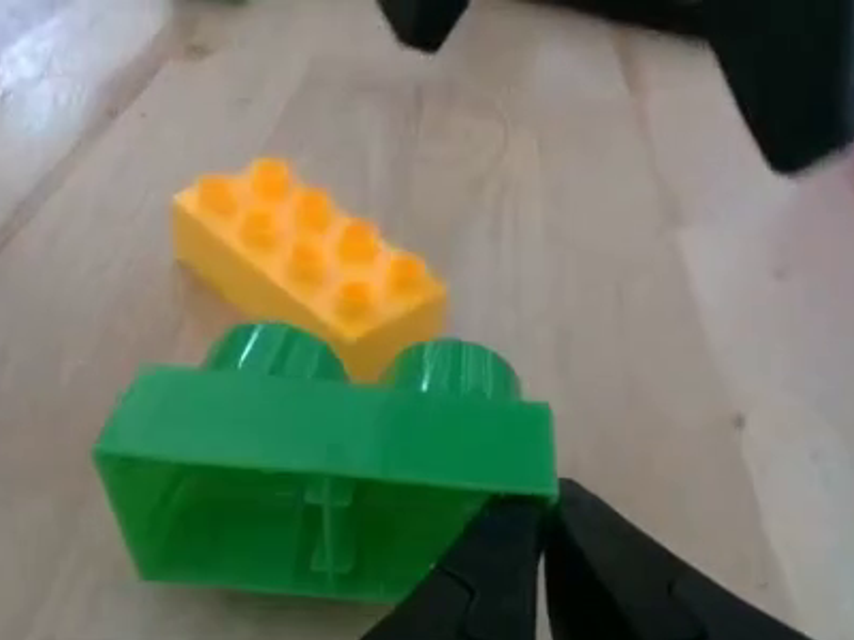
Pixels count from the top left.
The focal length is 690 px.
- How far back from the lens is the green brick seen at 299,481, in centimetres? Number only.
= 10
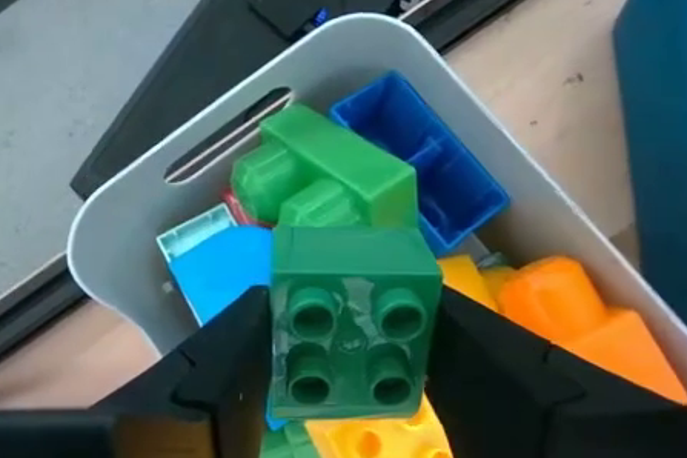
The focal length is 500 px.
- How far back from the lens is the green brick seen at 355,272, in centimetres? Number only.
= 9
